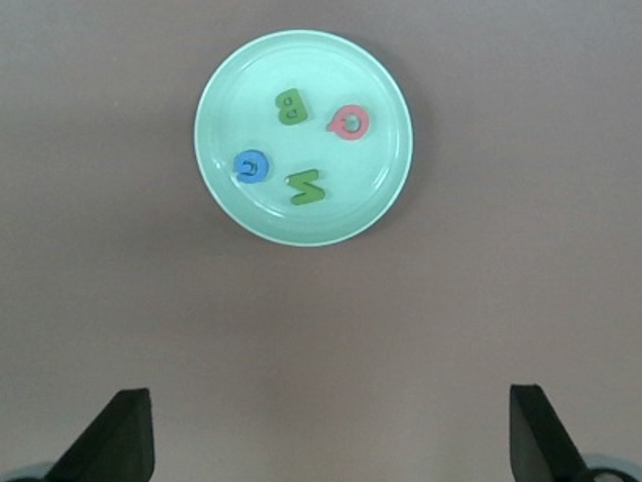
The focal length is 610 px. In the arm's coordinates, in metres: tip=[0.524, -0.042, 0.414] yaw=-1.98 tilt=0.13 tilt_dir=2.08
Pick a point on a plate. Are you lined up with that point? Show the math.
Plate: pixel (302, 134)
Spot straight below the gripper: (390, 144)
Offset right in the picture ≈ -0.082 m
Offset up in the picture ≈ 0.009 m
Picture right, in the arm's axes = (cos(yaw), sin(yaw)) = (cos(-1.98), sin(-1.98)) = (-0.398, -0.917)
Picture up, in the arm's axes = (-sin(yaw), cos(yaw)) = (0.917, -0.398)
Move = offset right × picture right + offset up × picture up = -0.082 × (-0.398, -0.917) + 0.009 × (0.917, -0.398) = (0.041, 0.072) m
Target = tip + move = (0.524, -0.042) + (0.041, 0.072) = (0.565, 0.030) m
Distance to move = √(0.041² + 0.072²) = 0.083 m
Lined up (within 0.02 m)? 0.083 ≥ 0.02, so no
